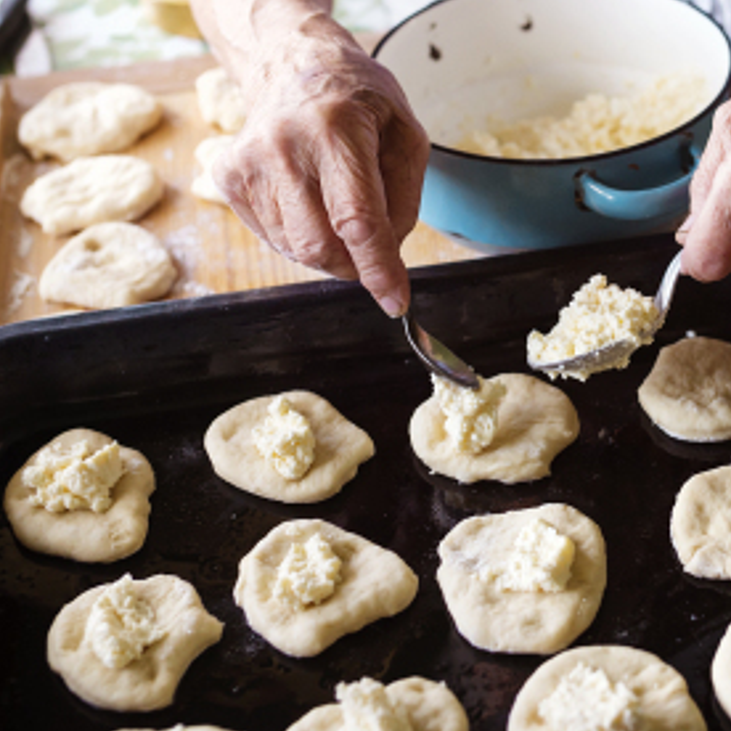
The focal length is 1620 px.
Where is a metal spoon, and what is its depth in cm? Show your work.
Pixel: (621, 345)
Edges: (546, 374), (682, 274)
Span in the image = √((682 - 546)² + (374 - 274)²) = 169 px
Physical span ≈ 8.1 cm
Distance from the camera = focal length · physical span / span in the image = 1620 · 8.1 / 169 = 77.6 cm
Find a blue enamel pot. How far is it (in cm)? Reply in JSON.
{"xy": [549, 78], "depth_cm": 95.9}
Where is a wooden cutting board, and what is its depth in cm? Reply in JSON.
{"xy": [22, 244], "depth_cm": 91.2}
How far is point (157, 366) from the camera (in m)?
0.797
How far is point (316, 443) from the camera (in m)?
0.774
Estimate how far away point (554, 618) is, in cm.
70.5
